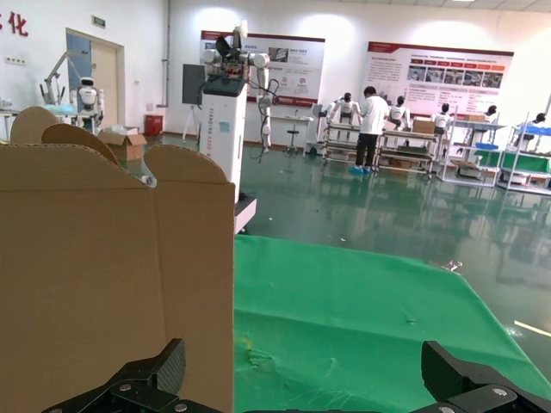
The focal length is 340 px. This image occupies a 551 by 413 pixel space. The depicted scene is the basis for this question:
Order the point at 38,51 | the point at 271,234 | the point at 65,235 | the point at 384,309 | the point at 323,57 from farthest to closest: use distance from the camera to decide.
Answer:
the point at 323,57 > the point at 38,51 > the point at 271,234 > the point at 384,309 > the point at 65,235

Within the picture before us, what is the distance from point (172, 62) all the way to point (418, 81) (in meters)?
4.639

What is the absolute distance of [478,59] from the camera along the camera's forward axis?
5.635 meters

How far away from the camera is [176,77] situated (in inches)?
261.42

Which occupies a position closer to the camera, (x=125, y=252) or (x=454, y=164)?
(x=125, y=252)

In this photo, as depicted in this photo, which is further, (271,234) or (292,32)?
(292,32)

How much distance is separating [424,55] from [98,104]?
5421mm

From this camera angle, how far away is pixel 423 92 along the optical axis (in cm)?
590.7

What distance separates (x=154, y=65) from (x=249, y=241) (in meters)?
6.860

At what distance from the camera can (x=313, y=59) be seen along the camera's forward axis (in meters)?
6.083

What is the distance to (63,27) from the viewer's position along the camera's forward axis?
197.31 inches

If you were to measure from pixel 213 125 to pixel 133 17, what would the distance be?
5.111 m

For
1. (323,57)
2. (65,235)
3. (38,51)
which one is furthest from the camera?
(323,57)

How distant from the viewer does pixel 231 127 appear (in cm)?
229.3

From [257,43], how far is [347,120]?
2206 mm

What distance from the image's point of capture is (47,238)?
8.16 inches

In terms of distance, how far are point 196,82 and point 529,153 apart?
5.764 m

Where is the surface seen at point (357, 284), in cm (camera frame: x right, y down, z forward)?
(15.3, 14.5, 64.3)

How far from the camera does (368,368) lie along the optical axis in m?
0.444

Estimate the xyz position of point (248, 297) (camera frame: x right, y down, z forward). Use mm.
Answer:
(-49, 149, 566)

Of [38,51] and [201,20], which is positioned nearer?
[38,51]

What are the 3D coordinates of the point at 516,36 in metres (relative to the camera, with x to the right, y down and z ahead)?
(3.919, -2.825, 5.473)

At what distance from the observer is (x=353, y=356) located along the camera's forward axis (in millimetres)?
463
